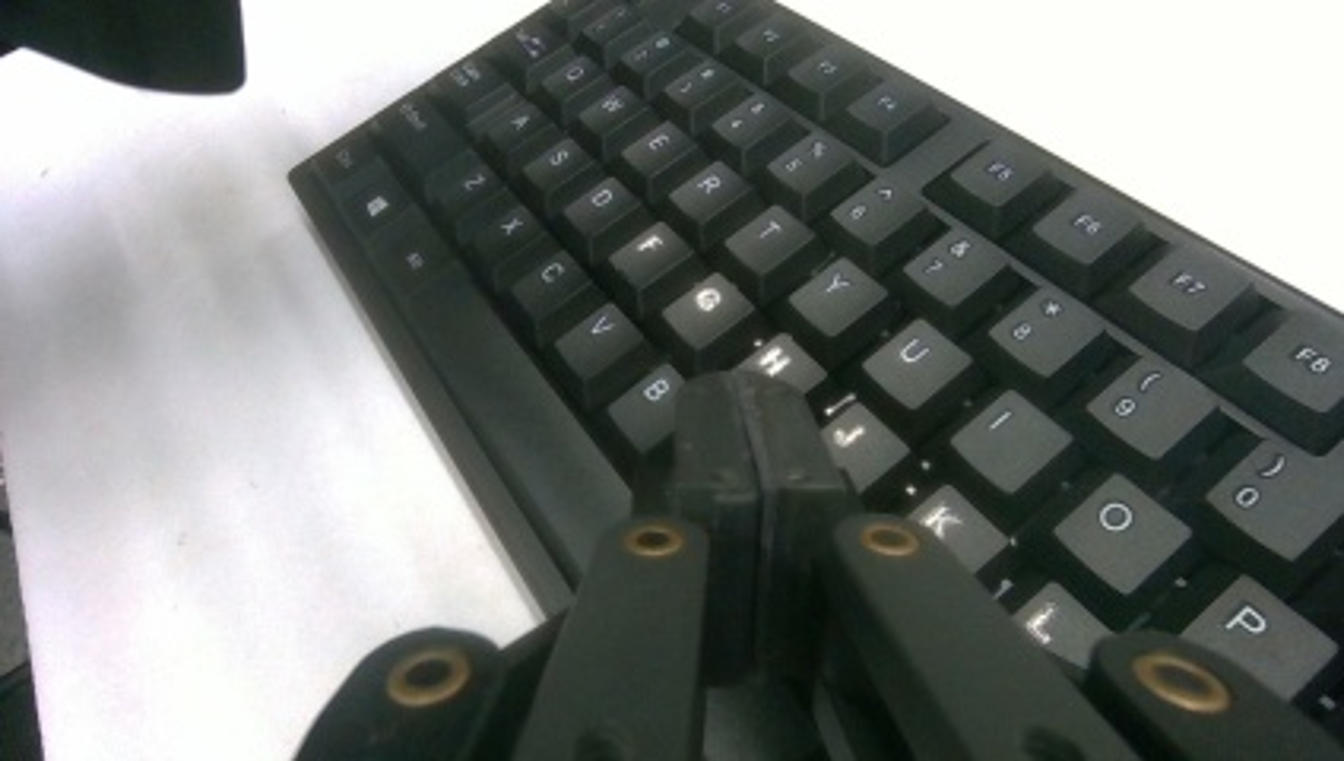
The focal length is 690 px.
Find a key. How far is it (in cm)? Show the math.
Position in the image: (838, 309)
Edges: (804, 344), (871, 277)
Apparent span = √((871 − 804)² + (344 − 277)²) = 95 px
Real span ≈ 1.7 cm
Depth = focal length × real span / apparent span = 690 × 1.7 / 95 = 12.3 cm
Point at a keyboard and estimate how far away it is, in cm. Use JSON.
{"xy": [670, 198], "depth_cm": 14.5}
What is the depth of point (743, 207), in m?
0.142
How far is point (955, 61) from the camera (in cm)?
18.2
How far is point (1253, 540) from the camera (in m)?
0.092
